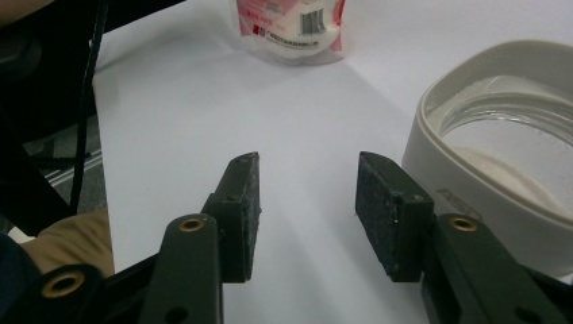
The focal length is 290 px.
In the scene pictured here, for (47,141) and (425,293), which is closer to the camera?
(425,293)

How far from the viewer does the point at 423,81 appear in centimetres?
26.0

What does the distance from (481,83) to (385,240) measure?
95mm

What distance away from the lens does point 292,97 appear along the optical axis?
279 mm

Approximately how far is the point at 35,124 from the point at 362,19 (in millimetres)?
1396

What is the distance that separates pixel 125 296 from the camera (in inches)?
2.46

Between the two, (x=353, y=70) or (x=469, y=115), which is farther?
(x=353, y=70)

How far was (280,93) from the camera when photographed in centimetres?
28.6

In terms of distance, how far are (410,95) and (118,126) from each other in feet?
0.950

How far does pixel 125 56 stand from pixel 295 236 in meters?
0.345

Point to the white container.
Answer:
(499,168)

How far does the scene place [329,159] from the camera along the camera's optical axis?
0.754ft

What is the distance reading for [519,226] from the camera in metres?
0.091

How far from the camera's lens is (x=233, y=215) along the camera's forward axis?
75mm

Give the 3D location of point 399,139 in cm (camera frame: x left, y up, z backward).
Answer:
(-8.8, 1.7, -22.9)

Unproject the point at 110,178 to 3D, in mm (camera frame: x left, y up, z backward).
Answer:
(161, -16, -267)

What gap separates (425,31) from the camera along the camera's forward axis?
300 mm

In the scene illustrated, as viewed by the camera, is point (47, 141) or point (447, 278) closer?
point (447, 278)
